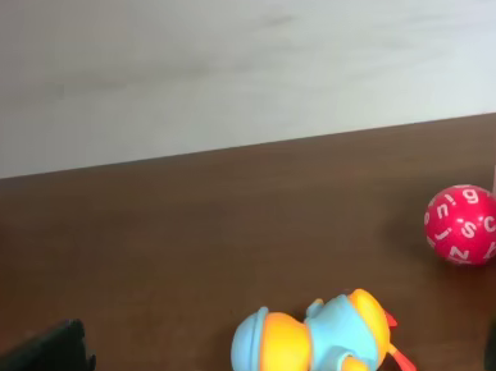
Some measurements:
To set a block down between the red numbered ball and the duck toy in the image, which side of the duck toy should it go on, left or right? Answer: right
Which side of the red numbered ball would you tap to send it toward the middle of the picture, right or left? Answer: right
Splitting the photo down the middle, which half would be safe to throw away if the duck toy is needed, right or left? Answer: left
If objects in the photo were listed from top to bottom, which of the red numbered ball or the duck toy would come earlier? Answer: the red numbered ball
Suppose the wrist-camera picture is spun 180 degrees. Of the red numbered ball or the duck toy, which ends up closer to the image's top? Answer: the duck toy
